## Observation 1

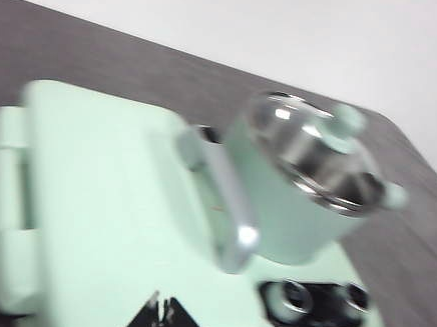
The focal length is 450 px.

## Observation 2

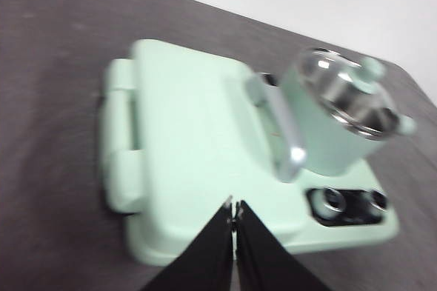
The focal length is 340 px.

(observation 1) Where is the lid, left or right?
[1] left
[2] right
2
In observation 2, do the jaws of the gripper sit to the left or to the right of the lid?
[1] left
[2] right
1
